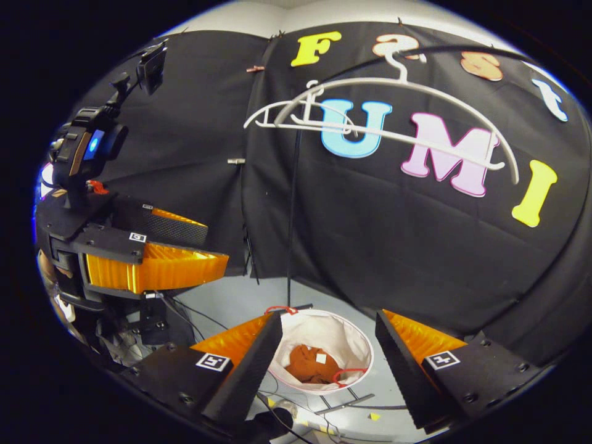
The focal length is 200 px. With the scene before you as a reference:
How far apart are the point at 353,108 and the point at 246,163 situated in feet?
2.267

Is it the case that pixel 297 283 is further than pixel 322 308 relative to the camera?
Yes

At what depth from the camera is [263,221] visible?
130.9cm

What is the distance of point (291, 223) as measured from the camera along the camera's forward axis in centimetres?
81.9

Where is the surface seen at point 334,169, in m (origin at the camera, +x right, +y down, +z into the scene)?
(0.166, -0.264, 0.837)

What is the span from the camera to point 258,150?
1063mm

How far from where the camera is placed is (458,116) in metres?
0.421

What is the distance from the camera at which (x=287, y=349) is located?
74.8 cm

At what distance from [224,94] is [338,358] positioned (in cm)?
160.7

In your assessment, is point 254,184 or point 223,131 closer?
point 223,131

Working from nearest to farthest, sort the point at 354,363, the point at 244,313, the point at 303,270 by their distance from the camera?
1. the point at 354,363
2. the point at 244,313
3. the point at 303,270

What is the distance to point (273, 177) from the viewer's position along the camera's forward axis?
3.610ft

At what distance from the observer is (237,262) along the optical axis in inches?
58.05

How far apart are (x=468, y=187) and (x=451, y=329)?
0.948 meters

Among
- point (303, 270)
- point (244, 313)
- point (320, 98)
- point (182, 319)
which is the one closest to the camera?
point (320, 98)

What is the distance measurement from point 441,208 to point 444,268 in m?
0.321

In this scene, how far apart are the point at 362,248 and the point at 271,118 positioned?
916 mm

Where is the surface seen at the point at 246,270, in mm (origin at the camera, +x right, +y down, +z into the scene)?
(-404, 434, 1514)

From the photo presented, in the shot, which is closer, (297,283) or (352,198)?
(352,198)

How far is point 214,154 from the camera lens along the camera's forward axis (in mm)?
996

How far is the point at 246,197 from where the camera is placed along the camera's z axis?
1.210 m

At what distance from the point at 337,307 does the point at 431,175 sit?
1.065m

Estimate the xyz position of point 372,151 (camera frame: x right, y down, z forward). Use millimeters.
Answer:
(296, -324, 697)
